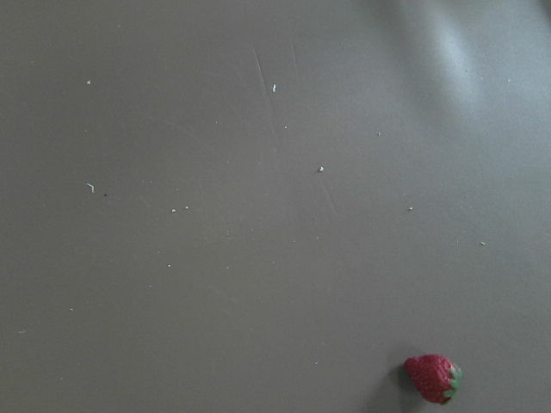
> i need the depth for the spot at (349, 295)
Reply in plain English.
Looks like 11.9 in.
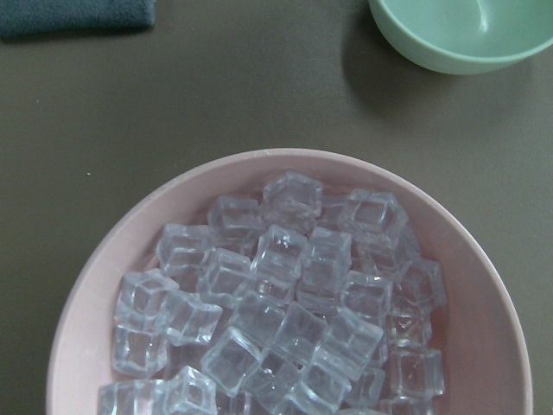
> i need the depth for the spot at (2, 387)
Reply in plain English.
Looks like 10.3 in.
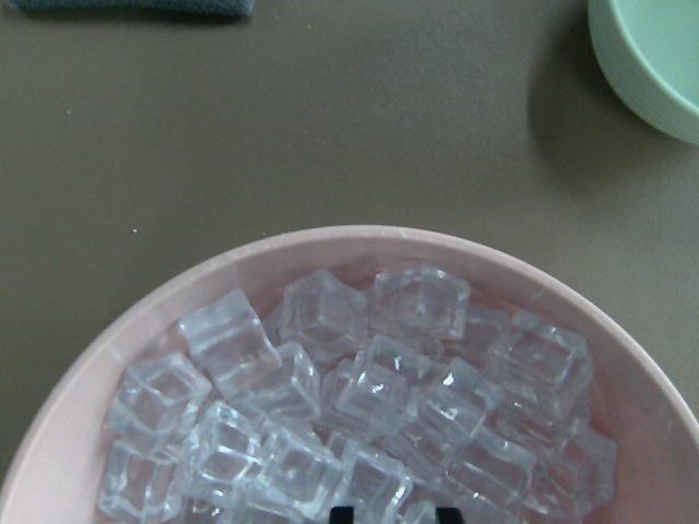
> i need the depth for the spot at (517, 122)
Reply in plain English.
Looks like 9.6 in.
